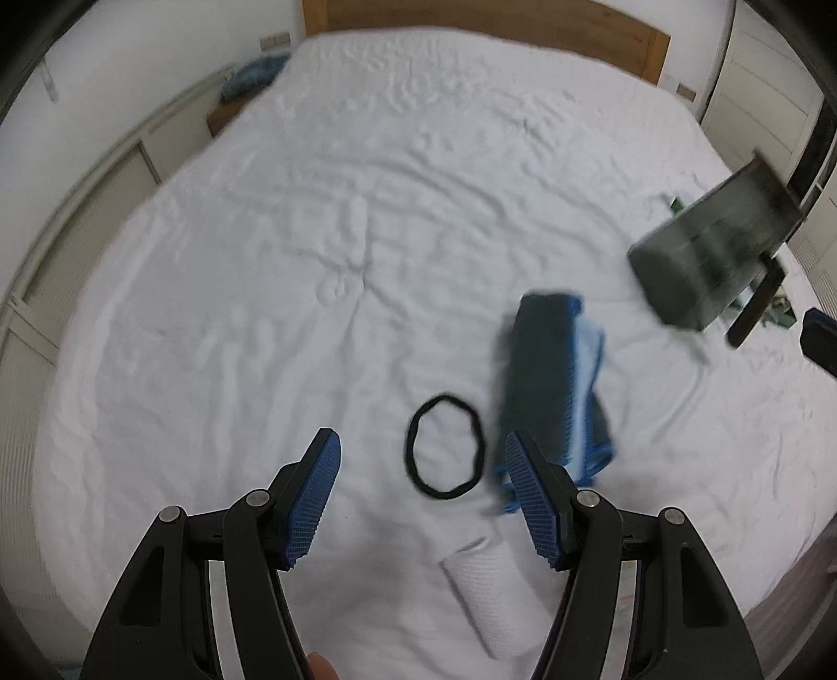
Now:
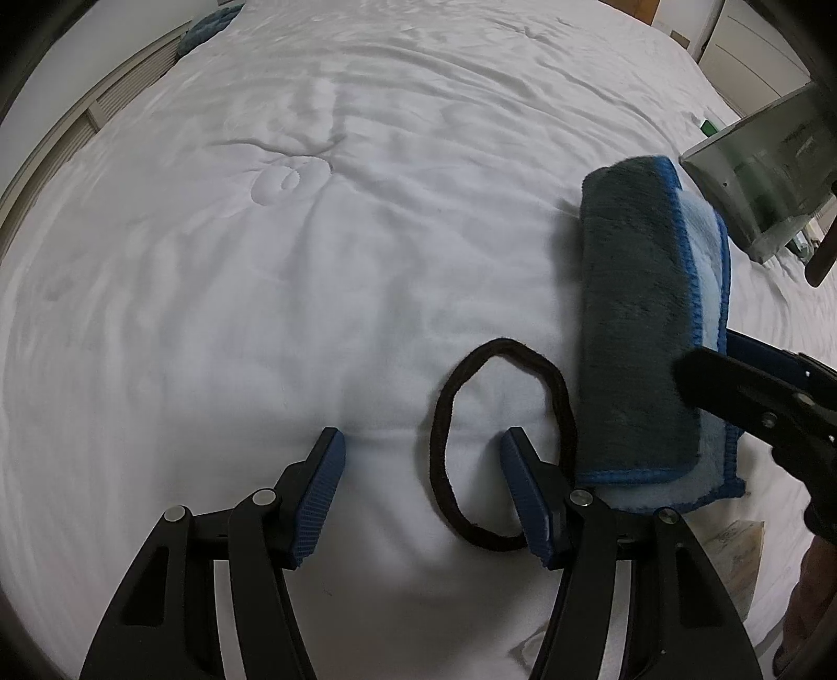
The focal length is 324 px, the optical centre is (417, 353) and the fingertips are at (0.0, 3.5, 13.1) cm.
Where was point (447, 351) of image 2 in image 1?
[417, 397]
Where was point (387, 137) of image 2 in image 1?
[397, 261]
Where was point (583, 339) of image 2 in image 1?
[501, 397]
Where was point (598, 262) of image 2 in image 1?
[516, 356]
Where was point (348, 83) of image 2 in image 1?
[375, 206]
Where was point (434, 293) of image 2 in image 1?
[414, 366]
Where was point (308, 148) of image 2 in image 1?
[349, 267]
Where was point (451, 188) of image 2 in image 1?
[431, 304]
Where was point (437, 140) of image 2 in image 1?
[427, 266]
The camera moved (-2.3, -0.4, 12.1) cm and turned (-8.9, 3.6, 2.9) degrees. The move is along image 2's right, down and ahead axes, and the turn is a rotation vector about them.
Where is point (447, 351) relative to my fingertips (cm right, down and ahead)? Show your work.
In image 1: (417, 397)
Lens distortion: small
With the camera's turn undone = (417, 397) rotated by (8.9, -3.6, -2.9) degrees = (398, 347)
Disparity in x = 398 - 447 = -49 px
Pixels from centre = 398 - 417 = -19 px
Depth = (focal length × move right - pixels from centre × move ahead) / disparity = (324 × (-2.3) - (-19) × 12.1) / (-49) = (-745.2 - (-229.9)) / (-49) = -515.3 / (-49) = 10.5 cm
Right of the camera = (x - centre x) × depth / focal length = (447 - 417) × 10.5 / 324 = 1.0 cm
Down from the camera = (y - centre y) × depth / focal length = (351 - 353) × 10.5 / 324 = -0.1 cm
From the fingertips = (right, down, depth) - fingertips = (1.0, -0.1, 10.5) - (0.0, 3.5, 13.1) = (1.0, -3.6, -2.6) cm
Would closing now pinch that exact spot? no
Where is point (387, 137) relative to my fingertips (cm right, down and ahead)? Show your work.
In image 1: (397, 261)
Lens distortion: too large to triangulate
Estimated depth ≈ 15.0 cm
Right of the camera ≈ -1.6 cm
Down from the camera ≈ -12.0 cm
From the fingertips = (right, down, depth) - fingertips = (-1.6, -12.0, 15.0) - (0.0, 3.5, 13.1) = (-1.6, -15.5, 1.9) cm
Would closing now pinch that exact spot? no
